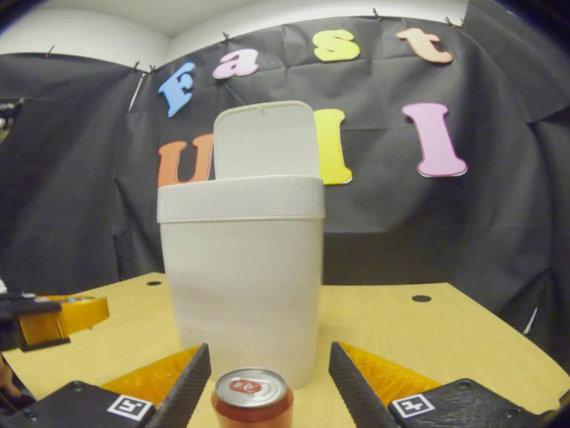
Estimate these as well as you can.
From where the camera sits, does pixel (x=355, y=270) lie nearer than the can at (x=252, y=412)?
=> No.
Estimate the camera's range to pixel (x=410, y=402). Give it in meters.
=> 0.055 m.
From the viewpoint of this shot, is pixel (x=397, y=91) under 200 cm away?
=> Yes.
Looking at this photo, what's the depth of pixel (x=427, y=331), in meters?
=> 0.366 m.
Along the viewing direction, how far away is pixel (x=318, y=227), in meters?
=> 0.256 m.
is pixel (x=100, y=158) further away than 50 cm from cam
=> Yes.
